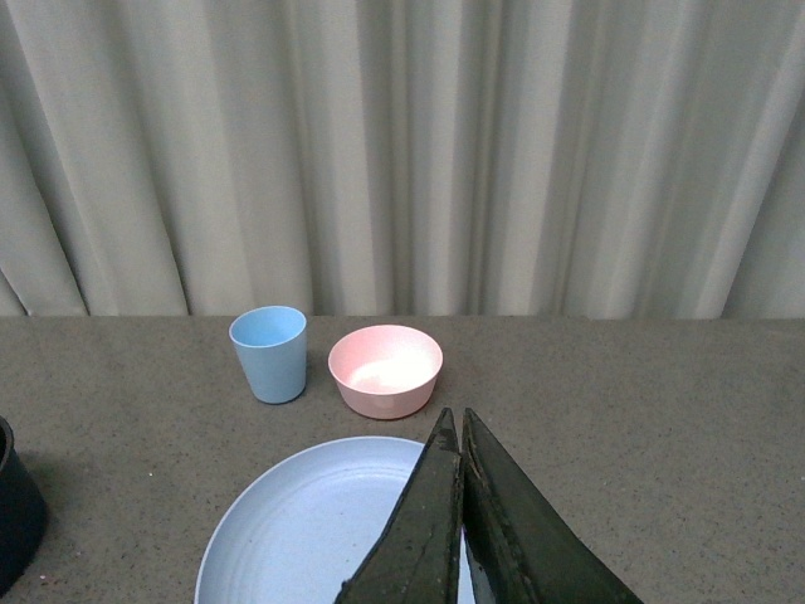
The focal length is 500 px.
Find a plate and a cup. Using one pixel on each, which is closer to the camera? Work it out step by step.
Plate: at (303, 530), depth ~ 38.9 cm
Cup: at (271, 354), depth ~ 48.7 cm
Depths: 38.9 < 48.7
Closer: plate
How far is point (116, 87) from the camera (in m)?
0.55
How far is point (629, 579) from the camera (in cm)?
36.3
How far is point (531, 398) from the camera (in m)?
0.54
